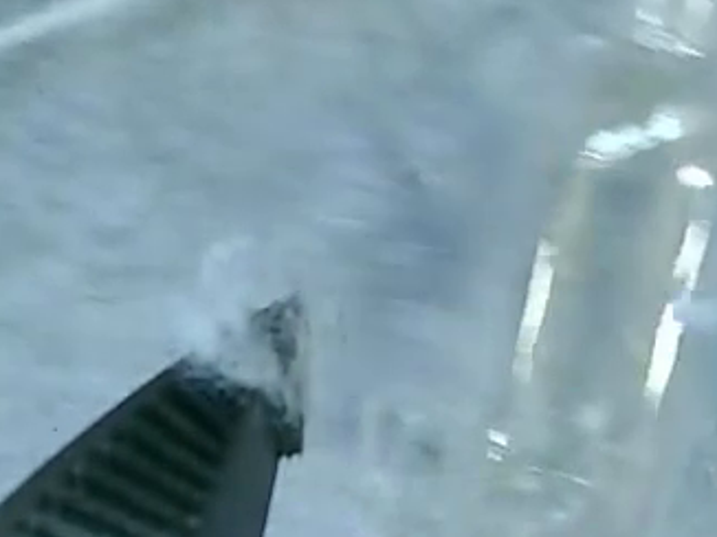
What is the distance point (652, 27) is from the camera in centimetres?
17.5

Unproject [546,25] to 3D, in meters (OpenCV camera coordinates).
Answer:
(0.034, -0.044, 0.177)

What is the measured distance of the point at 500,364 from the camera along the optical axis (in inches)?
8.03

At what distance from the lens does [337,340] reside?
205 millimetres

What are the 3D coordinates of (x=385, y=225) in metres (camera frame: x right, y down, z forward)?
(0.005, -0.008, 0.194)

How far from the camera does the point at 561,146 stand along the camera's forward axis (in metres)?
0.18

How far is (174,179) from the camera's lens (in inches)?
7.65

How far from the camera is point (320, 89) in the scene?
0.18m

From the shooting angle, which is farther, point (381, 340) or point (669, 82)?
point (381, 340)

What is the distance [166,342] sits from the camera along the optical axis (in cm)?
20.9

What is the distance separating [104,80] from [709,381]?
133 millimetres

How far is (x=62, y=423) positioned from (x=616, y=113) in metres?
0.13

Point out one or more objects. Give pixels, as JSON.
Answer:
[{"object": "clear bottle", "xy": [614, 251]}]

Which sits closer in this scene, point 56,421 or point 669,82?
point 669,82

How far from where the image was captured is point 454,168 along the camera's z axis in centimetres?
18.9

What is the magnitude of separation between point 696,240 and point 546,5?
0.05 metres

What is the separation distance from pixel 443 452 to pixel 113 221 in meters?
0.08
